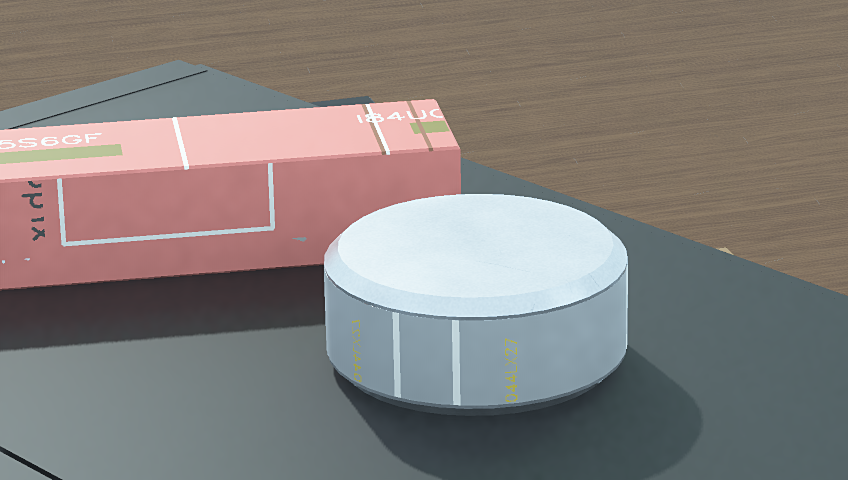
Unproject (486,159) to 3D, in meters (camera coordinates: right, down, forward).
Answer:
(0.088, -0.114, 4.250)

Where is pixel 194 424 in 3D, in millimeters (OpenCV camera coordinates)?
(-62, 50, 815)

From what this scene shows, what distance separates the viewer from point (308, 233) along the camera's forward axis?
0.913 meters

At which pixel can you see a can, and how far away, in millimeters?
(476, 304), 803 millimeters

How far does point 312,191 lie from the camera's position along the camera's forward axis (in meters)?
0.908

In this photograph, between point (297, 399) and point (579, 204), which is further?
point (579, 204)

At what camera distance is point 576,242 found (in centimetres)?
83.9

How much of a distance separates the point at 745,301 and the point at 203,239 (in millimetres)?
164

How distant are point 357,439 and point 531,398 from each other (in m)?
0.049

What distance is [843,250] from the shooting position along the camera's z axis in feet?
12.830

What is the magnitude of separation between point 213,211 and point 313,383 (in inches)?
3.51

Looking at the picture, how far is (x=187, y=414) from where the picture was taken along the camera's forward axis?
821 millimetres

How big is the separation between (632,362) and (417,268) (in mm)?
71

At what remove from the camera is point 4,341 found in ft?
2.853

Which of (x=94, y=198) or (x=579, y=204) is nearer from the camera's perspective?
(x=94, y=198)

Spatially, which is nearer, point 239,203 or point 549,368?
point 549,368

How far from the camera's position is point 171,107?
3.465 feet

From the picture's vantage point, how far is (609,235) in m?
0.843
